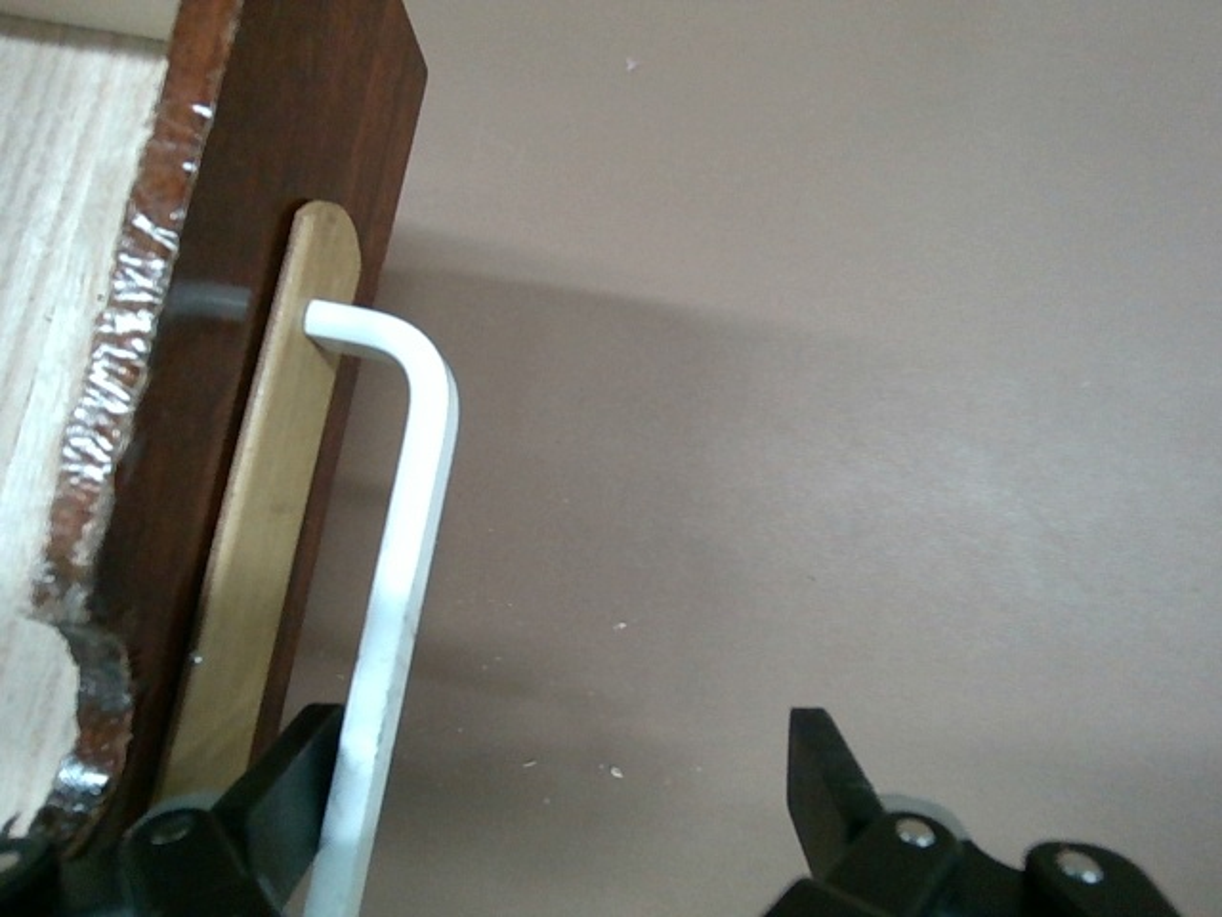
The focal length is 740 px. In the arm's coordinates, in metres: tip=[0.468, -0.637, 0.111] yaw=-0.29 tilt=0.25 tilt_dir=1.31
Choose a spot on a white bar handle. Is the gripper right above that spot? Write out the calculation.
White bar handle: at (346, 329)
Where the gripper would land: (593, 680)
Offset right in the image ≈ -0.038 m
Offset up in the image ≈ 0.084 m
Image right, in the arm's axes = (cos(yaw), sin(yaw)) = (cos(-0.29), sin(-0.29)) = (0.958, -0.286)
Image up, in the arm's axes = (-sin(yaw), cos(yaw)) = (0.286, 0.958)
Move = offset right × image right + offset up × image up = -0.038 × (0.958, -0.286) + 0.084 × (0.286, 0.958) = (-0.012, 0.091) m
Target = tip + move = (0.468, -0.637) + (-0.012, 0.091) = (0.456, -0.546) m
Length of the move = √((-0.012)² + 0.091²) = 0.092 m
Lined up (within 0.02 m)? 0.092 ≥ 0.02, so no
